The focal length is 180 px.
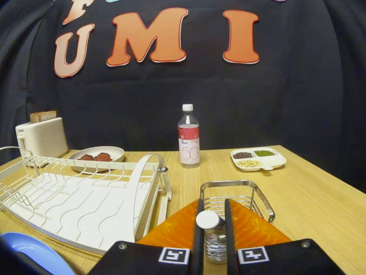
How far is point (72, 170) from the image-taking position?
44.6cm

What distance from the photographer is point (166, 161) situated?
53.9 cm

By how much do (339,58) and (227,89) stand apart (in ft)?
1.912

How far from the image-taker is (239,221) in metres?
0.106

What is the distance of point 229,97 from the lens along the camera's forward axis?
2.154 ft

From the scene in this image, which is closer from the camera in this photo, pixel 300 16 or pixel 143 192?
pixel 143 192

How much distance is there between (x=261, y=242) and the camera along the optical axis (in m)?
0.076

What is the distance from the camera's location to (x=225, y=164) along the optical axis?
19.41 inches

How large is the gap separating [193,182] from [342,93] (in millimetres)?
771

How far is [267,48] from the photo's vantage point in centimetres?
59.1

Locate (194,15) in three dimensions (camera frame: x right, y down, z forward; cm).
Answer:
(2.2, -58.7, 58.5)

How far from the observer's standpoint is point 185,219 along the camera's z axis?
4.49 inches

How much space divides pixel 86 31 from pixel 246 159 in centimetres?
96.8

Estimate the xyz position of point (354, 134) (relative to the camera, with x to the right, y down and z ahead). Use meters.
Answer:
(0.730, -0.002, 0.503)

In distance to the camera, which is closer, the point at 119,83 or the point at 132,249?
the point at 132,249

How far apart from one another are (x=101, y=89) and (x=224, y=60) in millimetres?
537

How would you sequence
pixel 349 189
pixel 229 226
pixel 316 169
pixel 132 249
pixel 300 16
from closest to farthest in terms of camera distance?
pixel 132 249 < pixel 229 226 < pixel 349 189 < pixel 316 169 < pixel 300 16

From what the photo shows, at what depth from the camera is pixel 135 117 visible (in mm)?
710

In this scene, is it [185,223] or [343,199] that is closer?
[185,223]

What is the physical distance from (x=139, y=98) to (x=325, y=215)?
71.7cm

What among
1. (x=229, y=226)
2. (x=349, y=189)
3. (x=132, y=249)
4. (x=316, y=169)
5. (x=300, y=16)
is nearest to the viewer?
(x=132, y=249)

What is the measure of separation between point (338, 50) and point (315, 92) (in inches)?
11.75

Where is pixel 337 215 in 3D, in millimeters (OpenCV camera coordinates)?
(240, 154, 180)
